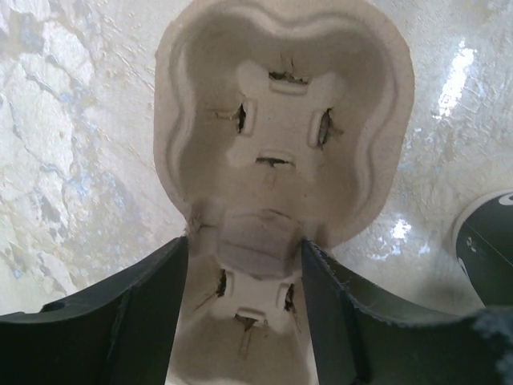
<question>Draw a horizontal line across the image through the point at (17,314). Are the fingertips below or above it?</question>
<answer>Above.</answer>
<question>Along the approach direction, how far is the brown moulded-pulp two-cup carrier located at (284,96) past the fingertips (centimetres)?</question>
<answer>6.7 cm.</answer>
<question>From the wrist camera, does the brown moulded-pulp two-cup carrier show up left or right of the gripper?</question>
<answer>Right.</answer>
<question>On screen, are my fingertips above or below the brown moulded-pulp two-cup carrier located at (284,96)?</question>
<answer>Below.</answer>
